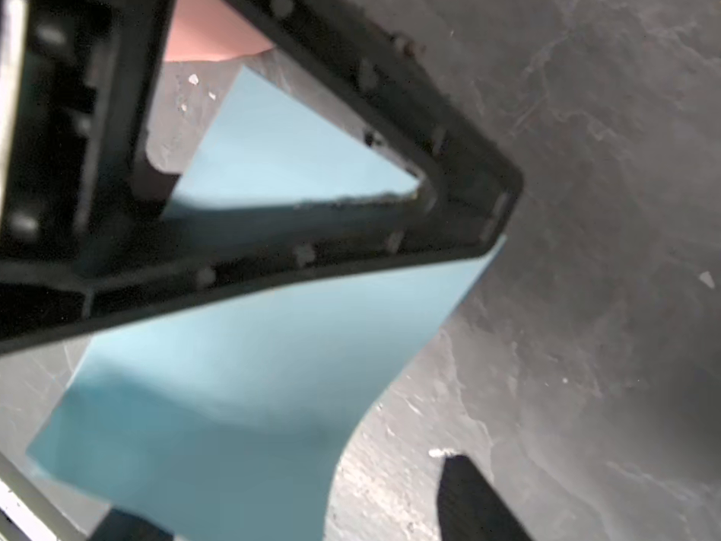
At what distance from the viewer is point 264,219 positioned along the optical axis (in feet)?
0.251

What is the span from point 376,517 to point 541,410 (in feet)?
0.245

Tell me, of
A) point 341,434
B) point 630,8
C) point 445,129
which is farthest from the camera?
point 630,8

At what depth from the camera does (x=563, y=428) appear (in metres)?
0.213

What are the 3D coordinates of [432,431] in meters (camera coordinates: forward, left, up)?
(0.215, -0.026, -0.056)

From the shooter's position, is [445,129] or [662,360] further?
[662,360]

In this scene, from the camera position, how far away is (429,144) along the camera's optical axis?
7.3cm

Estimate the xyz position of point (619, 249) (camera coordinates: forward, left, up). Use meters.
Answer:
(0.207, -0.094, 0.009)

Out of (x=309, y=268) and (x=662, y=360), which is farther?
(x=662, y=360)

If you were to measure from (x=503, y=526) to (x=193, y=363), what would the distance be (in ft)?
0.175

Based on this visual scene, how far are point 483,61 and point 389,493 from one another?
163 millimetres

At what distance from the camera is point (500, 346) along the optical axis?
21.2 centimetres

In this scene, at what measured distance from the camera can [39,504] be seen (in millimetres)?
226

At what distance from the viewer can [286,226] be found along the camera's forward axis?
0.075 metres

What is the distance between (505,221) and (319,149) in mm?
30

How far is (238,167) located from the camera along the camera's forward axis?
77 mm

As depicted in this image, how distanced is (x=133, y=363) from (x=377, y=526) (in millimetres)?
158

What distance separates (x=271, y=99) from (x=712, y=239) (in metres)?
0.191

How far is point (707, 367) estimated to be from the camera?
0.687 ft

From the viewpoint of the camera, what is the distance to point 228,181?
7.7 cm

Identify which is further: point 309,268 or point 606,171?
point 606,171

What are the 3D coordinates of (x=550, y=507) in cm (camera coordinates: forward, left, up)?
(21.6, -6.8, -8.0)

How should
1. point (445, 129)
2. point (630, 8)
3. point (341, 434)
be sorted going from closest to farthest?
point (445, 129) → point (341, 434) → point (630, 8)
